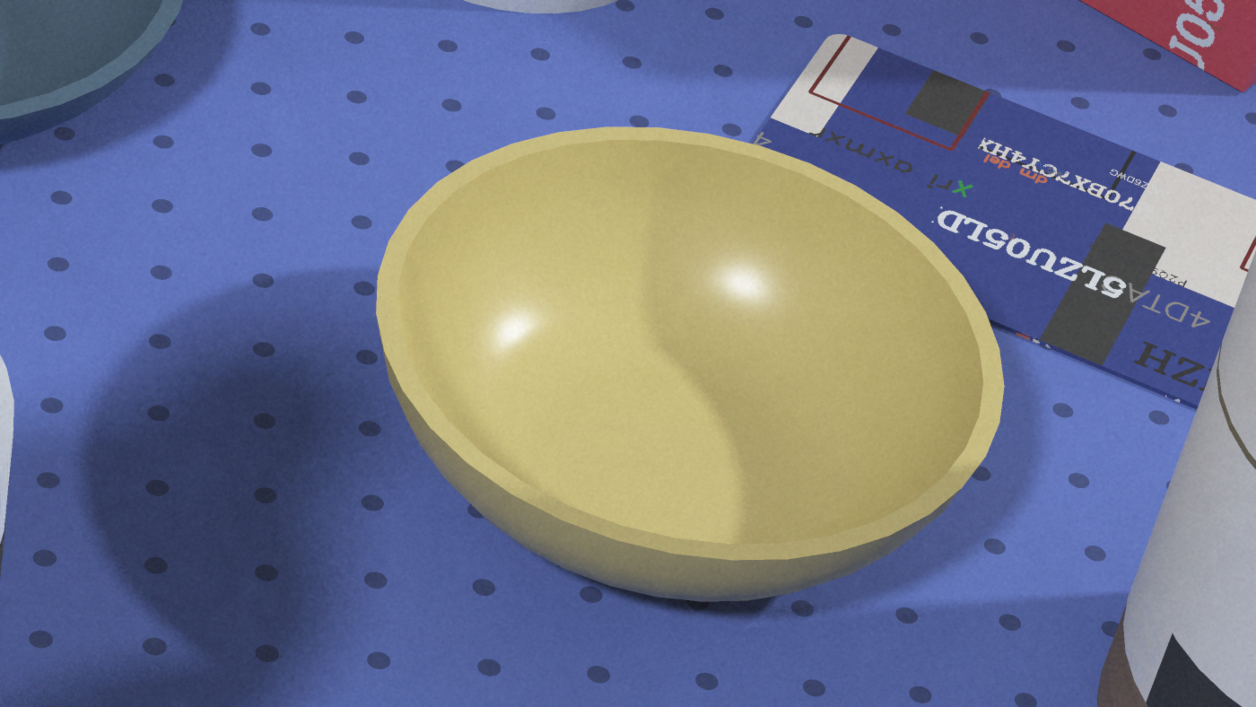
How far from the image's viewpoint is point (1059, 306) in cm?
61.6

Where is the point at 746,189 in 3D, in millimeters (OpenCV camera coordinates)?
(18, -24, 589)

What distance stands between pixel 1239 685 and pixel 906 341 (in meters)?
0.09

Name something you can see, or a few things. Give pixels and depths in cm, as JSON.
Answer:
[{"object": "card", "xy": [1033, 213], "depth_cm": 63.2}]

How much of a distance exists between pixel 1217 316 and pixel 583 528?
0.466 feet

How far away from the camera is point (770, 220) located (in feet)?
1.93

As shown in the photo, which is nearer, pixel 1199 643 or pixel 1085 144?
pixel 1199 643

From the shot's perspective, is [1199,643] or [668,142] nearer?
[1199,643]

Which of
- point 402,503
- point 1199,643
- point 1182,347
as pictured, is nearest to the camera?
point 1199,643

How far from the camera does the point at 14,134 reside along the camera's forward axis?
0.58 metres

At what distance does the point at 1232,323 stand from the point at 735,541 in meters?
0.09

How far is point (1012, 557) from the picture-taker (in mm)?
574

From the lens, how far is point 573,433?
57.1 cm

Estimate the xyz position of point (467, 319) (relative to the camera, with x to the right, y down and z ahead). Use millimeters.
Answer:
(-23, -5, 574)

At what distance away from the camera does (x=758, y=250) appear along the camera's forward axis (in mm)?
591

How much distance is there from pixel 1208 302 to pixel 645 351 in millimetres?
96

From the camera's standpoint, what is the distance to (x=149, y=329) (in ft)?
1.90

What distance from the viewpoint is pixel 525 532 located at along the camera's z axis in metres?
0.53
